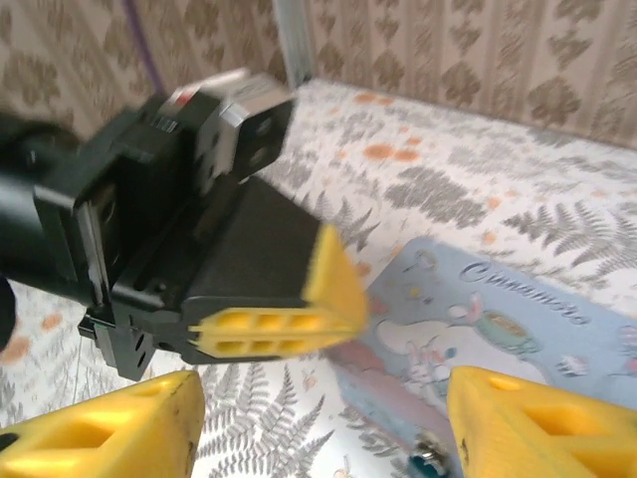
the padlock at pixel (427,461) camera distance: 23cm.
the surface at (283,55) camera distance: 80cm.
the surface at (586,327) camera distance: 24cm.
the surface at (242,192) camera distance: 14cm.
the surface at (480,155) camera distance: 51cm.
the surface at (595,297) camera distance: 33cm.
